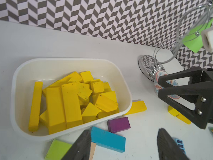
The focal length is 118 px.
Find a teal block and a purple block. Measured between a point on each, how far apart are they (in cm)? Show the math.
Teal block: at (108, 138), depth: about 28.3 cm
Purple block: at (119, 124), depth: about 32.0 cm
Gap across the image: about 3.0 cm
Depth gap = 32.0 - 28.3 = 3.7 cm
Straight-line distance = sqrt(gap across the image^2 + depth gap^2) = sqrt(3.0^2 + 3.7^2) = 4.8 cm
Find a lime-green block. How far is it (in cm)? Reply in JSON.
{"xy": [58, 149], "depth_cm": 22.9}
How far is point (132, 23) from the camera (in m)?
0.595
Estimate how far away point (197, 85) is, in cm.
17.5
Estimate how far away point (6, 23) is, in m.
0.357
